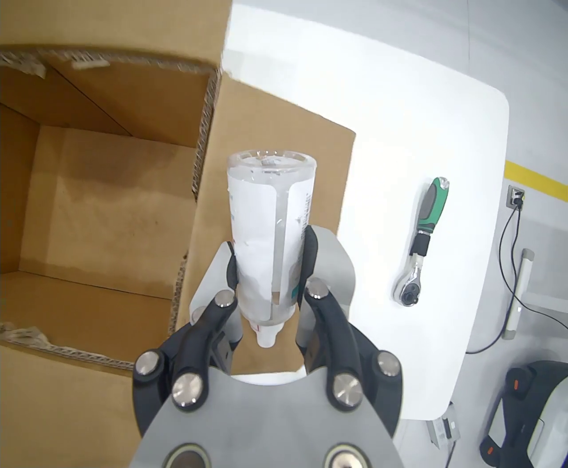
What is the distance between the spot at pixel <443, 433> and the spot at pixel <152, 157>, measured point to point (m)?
About 1.537 m, straight-line.

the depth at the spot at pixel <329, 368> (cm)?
Close to 6.0 cm.

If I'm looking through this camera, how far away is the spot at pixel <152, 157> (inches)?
Close to 11.4 in.

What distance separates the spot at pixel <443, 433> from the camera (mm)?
Estimated at 912 mm.

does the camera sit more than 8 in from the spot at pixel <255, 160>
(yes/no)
no

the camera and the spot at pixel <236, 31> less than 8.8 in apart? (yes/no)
no

